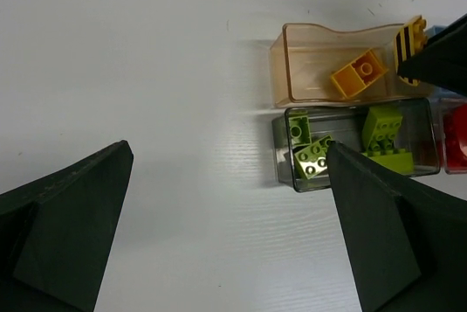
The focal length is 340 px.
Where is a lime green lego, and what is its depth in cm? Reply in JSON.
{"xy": [311, 162], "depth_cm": 36.9}
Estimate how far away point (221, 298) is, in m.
0.352
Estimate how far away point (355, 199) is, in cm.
11.3
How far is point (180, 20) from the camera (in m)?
0.387
